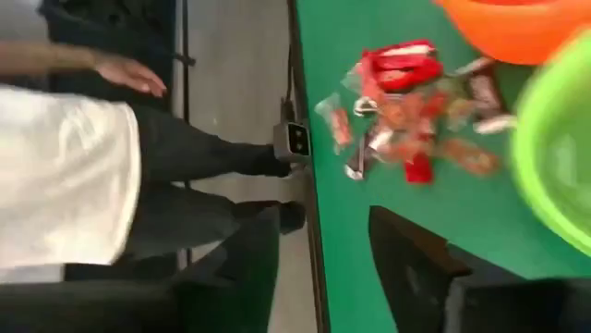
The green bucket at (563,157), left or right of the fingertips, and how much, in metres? Right by 0.218 m.
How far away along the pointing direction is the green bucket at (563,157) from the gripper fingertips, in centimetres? About 14.9 cm.
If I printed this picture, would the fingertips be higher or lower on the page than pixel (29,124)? Lower.
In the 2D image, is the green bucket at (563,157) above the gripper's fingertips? Yes.
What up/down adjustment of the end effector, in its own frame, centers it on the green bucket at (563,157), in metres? Down by 0.027 m.
